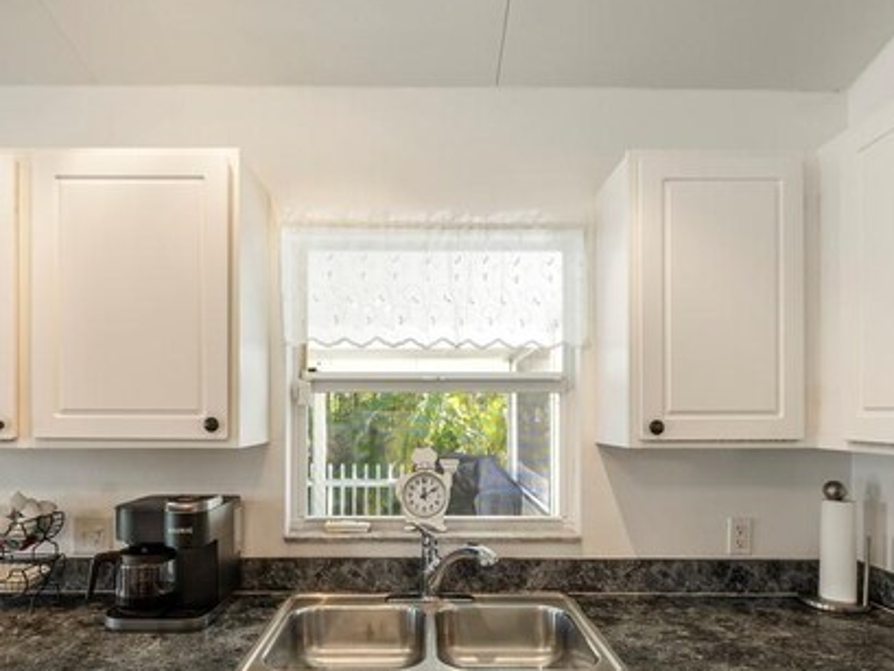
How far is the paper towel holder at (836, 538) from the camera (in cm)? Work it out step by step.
Endpoints: (843, 482), (821, 610)
Physical size ≈ 37.6 cm
Size in the image = sqrt((843 - 821)^2 + (610 - 482)^2) = 130 px
Focal length ≈ 610 px
Depth = focal length * physical size / size in the image = 610 * 37.6 / 130 = 176.4 cm
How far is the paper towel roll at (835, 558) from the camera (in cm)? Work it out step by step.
Endpoints: (838, 500), (838, 603)
Physical size ≈ 29.9 cm
Size in the image = 603 - 500 = 103 px
Depth = focal length * physical size / size in the image = 610 * 29.9 / 103 = 177.1 cm
